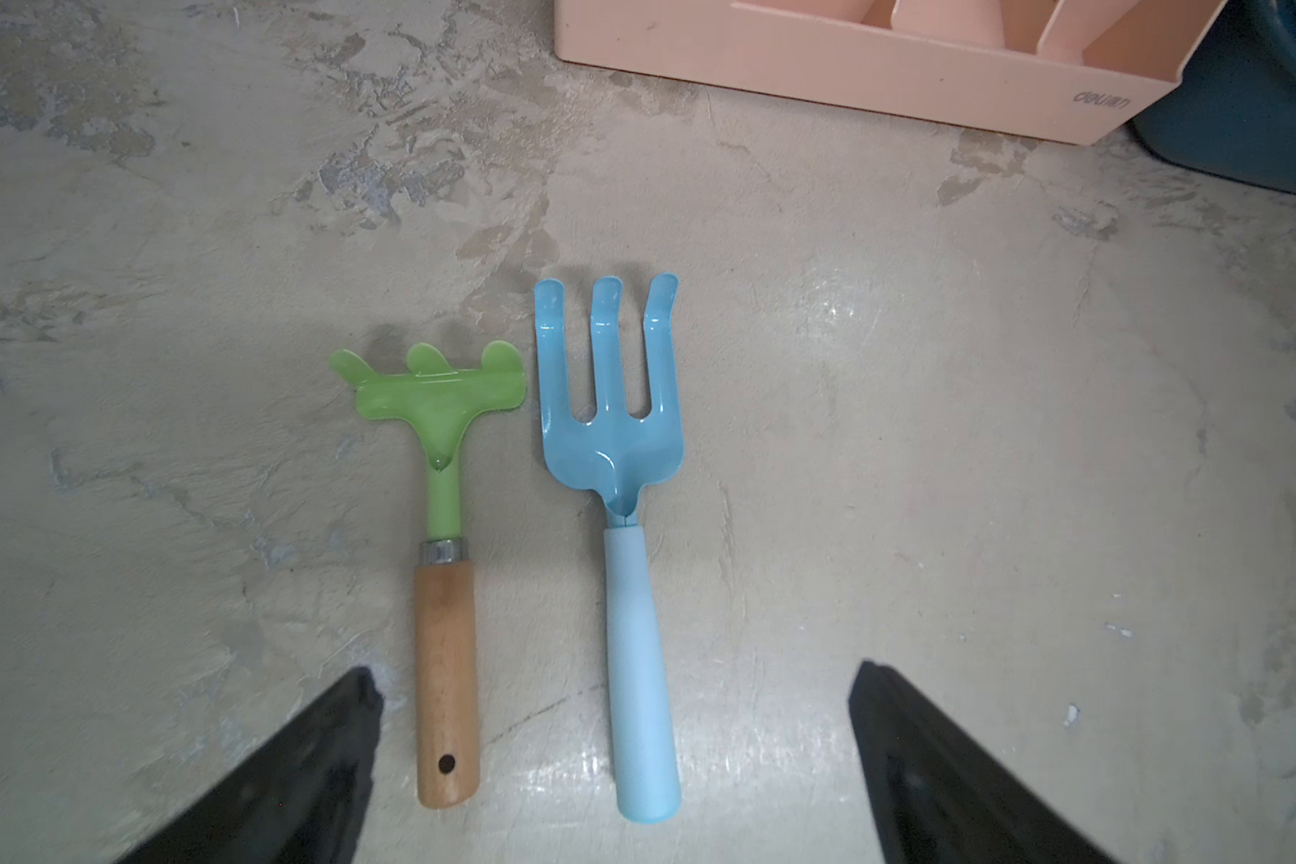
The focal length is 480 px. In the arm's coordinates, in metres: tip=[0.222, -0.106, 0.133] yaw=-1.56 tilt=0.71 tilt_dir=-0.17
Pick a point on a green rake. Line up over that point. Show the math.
Green rake: at (443, 569)
Spot straight below the gripper: (581, 609)
Offset right in the picture ≈ -0.055 m
Offset up in the picture ≈ 0.018 m
Picture right, in the arm's axes = (cos(yaw), sin(yaw)) = (cos(-1.56), sin(-1.56)) = (0.011, -1.000)
Picture up, in the arm's axes = (-sin(yaw), cos(yaw)) = (1.000, 0.011)
Move = offset right × picture right + offset up × picture up = -0.055 × (0.011, -1.000) + 0.018 × (1.000, 0.011) = (0.017, 0.055) m
Target = tip + move = (0.222, -0.106) + (0.017, 0.055) = (0.239, -0.051) m
Distance to move = √(0.017² + 0.055²) = 0.058 m
Lined up already (within 0.02 m)? 0.058 ≥ 0.02, so no
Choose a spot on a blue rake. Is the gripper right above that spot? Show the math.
Blue rake: at (628, 523)
Spot straight below the gripper: (581, 609)
Offset right in the picture ≈ 0.017 m
Offset up in the picture ≈ 0.034 m
Picture right, in the arm's axes = (cos(yaw), sin(yaw)) = (cos(-1.56), sin(-1.56)) = (0.011, -1.000)
Picture up, in the arm's axes = (-sin(yaw), cos(yaw)) = (1.000, 0.011)
Move = offset right × picture right + offset up × picture up = 0.017 × (0.011, -1.000) + 0.034 × (1.000, 0.011) = (0.034, -0.017) m
Target = tip + move = (0.222, -0.106) + (0.034, -0.017) = (0.256, -0.123) m
Distance to move = √(0.034² + (-0.017)²) = 0.038 m
Lined up (within 0.02 m)? 0.038 ≥ 0.02, so no
